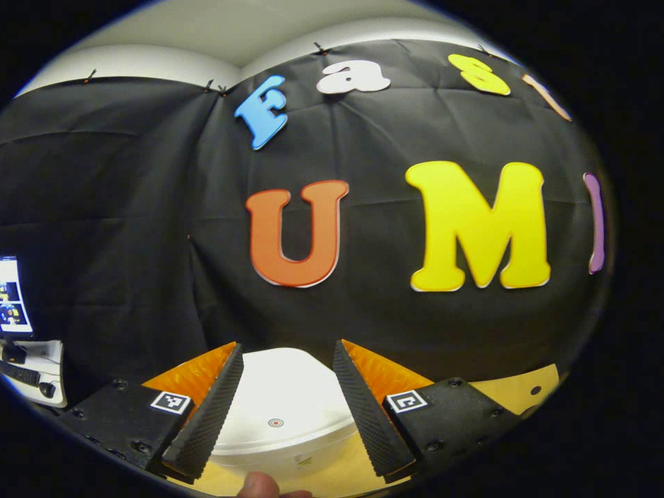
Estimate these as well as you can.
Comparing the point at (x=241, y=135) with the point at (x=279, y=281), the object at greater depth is the point at (x=241, y=135).
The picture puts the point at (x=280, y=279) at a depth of 55.2 centimetres.
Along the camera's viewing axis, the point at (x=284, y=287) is 54.9 centimetres out.
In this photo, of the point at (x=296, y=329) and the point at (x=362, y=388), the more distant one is the point at (x=296, y=329).
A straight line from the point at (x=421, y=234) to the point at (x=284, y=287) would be 35.9 centimetres long.
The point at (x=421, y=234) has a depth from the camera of 42.8 centimetres.
